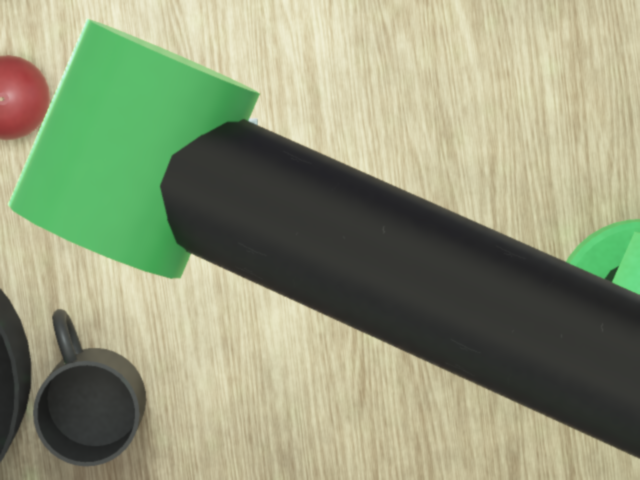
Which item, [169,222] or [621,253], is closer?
[169,222]

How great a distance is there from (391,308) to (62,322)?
66.2 centimetres

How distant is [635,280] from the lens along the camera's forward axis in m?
1.824

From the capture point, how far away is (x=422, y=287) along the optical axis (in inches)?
52.55

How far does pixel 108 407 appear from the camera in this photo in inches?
79.95

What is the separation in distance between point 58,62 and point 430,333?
73.9 cm

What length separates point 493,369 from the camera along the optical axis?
4.378ft

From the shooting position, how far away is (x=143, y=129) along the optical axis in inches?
53.46

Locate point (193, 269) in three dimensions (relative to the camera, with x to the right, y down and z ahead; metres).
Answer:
(-0.093, 0.022, 2.027)

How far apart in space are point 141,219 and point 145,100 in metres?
0.059

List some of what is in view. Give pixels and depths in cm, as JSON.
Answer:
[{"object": "mug", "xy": [88, 401], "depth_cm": 203.0}]

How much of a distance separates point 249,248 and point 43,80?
0.653m

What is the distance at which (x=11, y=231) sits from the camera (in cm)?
202.4

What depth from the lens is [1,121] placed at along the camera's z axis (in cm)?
196.5

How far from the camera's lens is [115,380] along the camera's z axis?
6.657 feet

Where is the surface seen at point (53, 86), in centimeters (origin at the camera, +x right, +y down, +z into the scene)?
(-19.4, -11.2, 201.6)

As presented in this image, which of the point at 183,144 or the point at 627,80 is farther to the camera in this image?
the point at 627,80
